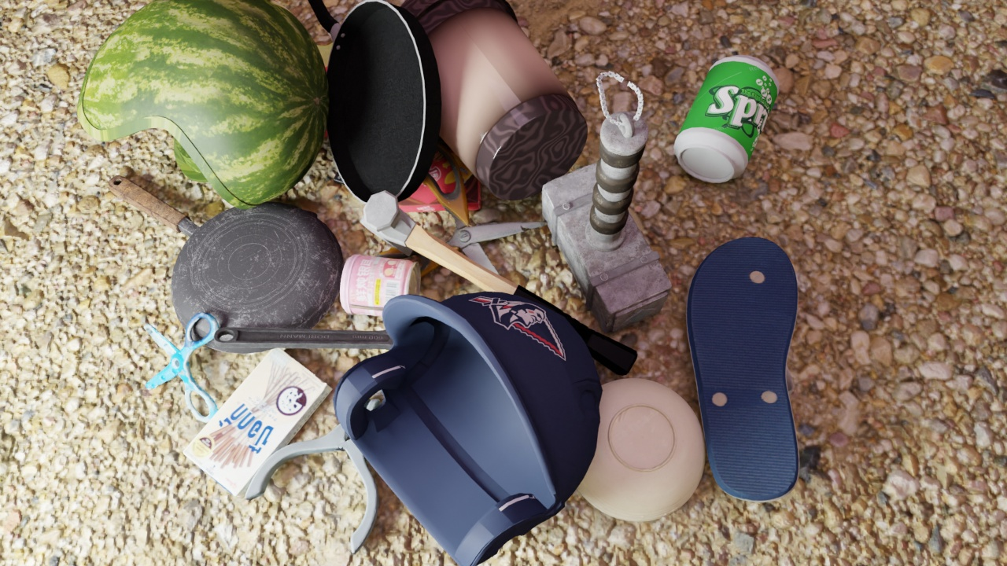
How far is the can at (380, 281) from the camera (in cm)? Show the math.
Opposite edges: (339, 285), (419, 285)
True size ≈ 8.9 cm
Apparent size = 419 - 339 = 80 px
Focal length ≈ 720 px
Distance = focal length · true size / apparent size = 720 · 8.9 / 80 = 80.1 cm
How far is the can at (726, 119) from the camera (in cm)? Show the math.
Opposite edges: (757, 58), (699, 180)
True size ≈ 16.2 cm
Apparent size = √((757 - 699)² + (180 - 58)²) = 135 px
Distance = focal length · true size / apparent size = 720 · 16.2 / 135 = 86.4 cm
